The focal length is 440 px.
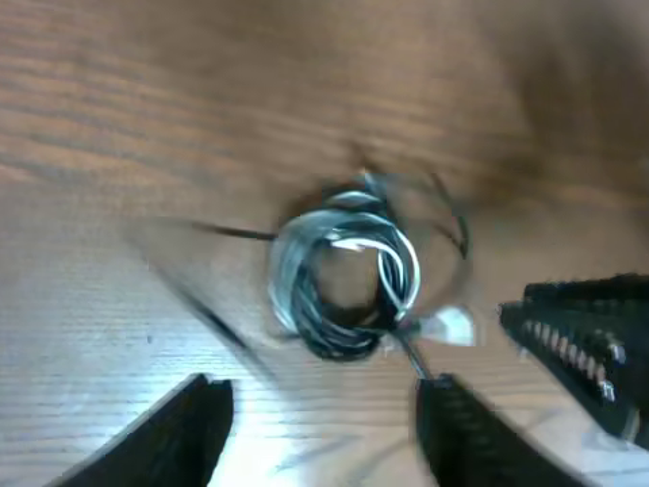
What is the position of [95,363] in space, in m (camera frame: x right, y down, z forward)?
(-0.144, 0.075, 0.274)

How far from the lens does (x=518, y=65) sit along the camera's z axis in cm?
35.1

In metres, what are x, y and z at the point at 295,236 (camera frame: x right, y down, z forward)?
(-0.020, -0.005, 0.306)

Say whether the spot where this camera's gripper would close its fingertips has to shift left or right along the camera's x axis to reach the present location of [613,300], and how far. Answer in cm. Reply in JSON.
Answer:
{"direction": "right", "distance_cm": 14.9}

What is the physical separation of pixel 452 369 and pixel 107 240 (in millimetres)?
273

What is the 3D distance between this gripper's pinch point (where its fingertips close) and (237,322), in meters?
0.214

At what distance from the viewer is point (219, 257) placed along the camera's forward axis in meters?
0.292

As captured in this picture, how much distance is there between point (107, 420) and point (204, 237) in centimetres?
13.2

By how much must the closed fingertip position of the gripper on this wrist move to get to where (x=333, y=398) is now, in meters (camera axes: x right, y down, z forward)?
(0.007, 0.081, 0.230)

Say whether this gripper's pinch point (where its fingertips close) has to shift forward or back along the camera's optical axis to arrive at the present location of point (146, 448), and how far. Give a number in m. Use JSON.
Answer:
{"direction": "back", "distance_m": 0.032}

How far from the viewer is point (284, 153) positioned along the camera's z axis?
300 mm

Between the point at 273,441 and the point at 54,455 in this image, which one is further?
the point at 273,441

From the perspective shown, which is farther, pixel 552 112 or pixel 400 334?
pixel 552 112

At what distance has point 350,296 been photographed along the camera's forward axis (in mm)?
323

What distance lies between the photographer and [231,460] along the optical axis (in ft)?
1.004

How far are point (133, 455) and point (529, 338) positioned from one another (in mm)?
219

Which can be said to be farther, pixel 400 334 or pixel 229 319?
pixel 400 334

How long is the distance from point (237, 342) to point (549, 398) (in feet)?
0.930

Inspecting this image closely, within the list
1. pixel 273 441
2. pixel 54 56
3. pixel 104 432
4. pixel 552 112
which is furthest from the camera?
pixel 552 112

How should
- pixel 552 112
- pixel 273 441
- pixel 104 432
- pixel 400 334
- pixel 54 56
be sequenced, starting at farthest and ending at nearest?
pixel 552 112
pixel 400 334
pixel 273 441
pixel 104 432
pixel 54 56

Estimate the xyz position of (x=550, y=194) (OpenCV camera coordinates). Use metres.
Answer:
(0.192, -0.042, 0.371)

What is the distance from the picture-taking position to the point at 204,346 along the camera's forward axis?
29.4 cm

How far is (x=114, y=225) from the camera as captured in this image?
0.272m

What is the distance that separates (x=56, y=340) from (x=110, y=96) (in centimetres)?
15.2

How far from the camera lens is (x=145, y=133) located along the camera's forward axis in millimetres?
273

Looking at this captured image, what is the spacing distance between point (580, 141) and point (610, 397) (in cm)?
25.5

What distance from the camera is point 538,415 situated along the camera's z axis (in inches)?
15.22
